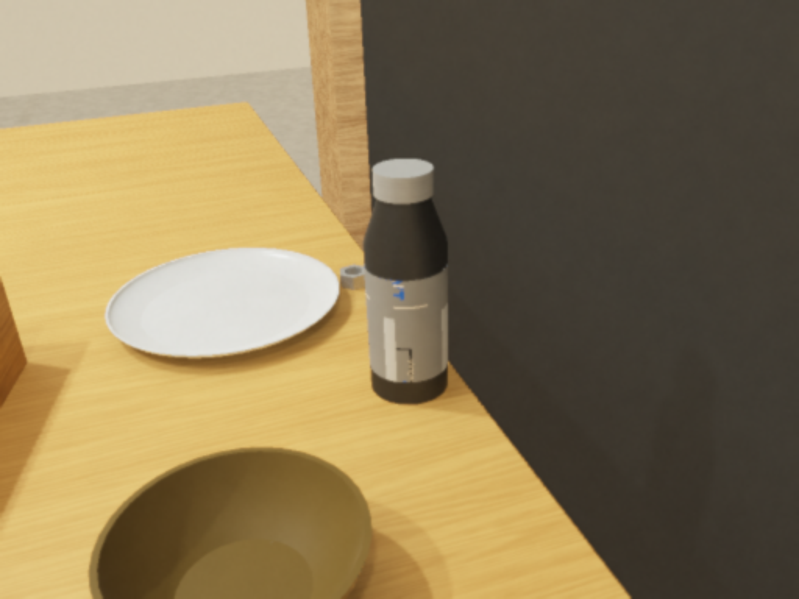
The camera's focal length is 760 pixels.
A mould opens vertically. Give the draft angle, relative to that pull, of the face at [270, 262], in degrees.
69°
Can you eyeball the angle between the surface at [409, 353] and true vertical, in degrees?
0°
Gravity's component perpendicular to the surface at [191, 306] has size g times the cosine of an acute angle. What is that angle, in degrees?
0°
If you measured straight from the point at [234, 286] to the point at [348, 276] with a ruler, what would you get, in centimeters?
8 cm
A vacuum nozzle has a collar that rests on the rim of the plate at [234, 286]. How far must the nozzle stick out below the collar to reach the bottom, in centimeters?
1 cm
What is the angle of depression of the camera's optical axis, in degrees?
28°
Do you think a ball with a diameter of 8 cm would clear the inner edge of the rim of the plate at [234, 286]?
Yes
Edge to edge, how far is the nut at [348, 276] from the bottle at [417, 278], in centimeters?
10 cm
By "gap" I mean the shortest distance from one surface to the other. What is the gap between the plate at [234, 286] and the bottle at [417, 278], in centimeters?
6 cm
